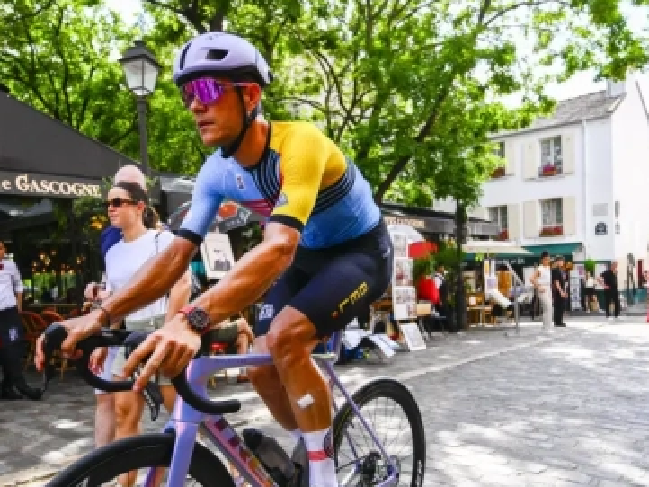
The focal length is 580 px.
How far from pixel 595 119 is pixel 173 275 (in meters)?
32.8

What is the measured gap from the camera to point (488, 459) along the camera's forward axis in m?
4.54

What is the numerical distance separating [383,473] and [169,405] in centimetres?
188

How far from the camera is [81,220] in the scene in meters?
8.88

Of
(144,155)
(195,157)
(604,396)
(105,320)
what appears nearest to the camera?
(105,320)

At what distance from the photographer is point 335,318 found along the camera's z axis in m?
2.34

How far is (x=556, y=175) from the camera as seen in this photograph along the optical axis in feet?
107

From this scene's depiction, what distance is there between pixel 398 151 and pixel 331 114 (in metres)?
3.98

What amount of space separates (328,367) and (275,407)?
46 centimetres

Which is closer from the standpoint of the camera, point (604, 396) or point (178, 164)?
point (604, 396)

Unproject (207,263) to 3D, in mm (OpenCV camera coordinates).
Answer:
(-1791, 334, 8687)

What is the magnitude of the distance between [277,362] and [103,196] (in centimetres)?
695

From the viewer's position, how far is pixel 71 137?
29.0 ft

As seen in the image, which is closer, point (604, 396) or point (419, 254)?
point (604, 396)

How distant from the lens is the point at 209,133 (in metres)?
2.24

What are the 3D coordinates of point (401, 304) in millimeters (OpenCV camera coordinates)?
(1574, 1315, 11908)

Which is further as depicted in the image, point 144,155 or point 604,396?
point 144,155

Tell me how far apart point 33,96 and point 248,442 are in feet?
62.7

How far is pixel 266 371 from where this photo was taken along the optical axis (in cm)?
244

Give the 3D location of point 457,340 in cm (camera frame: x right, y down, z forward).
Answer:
(321, 242, 1397)

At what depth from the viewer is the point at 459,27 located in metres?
14.6

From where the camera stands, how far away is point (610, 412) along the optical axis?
6.17 m

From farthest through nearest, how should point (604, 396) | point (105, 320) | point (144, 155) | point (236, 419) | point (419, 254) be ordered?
point (419, 254) → point (144, 155) → point (604, 396) → point (236, 419) → point (105, 320)
